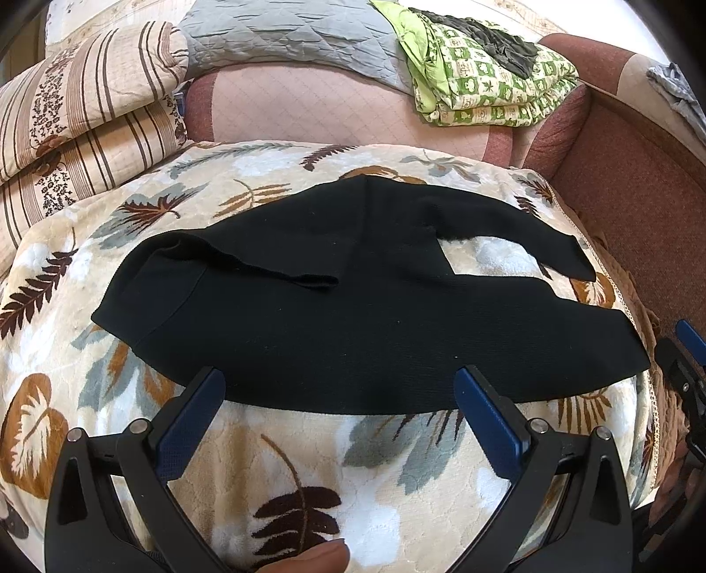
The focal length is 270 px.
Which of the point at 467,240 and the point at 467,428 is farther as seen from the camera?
the point at 467,240

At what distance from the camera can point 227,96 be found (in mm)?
440

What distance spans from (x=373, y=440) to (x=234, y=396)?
9.1cm

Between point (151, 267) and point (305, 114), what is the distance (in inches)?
18.08

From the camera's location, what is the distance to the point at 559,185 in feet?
1.691

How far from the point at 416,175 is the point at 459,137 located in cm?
22.3

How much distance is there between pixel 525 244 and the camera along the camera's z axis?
11.10 inches

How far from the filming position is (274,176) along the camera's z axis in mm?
351

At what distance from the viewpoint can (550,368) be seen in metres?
0.173

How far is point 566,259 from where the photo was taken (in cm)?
28.4

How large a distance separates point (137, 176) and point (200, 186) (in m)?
0.168

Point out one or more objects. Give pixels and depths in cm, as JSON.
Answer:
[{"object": "black pants", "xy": [353, 309], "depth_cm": 19.7}, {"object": "leaf blanket", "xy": [309, 463], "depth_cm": 13.7}]

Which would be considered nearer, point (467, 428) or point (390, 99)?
point (467, 428)

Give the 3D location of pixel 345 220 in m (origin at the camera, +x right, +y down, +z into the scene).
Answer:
(0.006, -0.063, 0.248)

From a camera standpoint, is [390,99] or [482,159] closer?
[390,99]

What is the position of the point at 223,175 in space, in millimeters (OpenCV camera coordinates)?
(-166, -163, 342)

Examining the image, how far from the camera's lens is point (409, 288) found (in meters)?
0.215

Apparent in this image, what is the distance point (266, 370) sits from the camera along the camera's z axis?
16.1cm
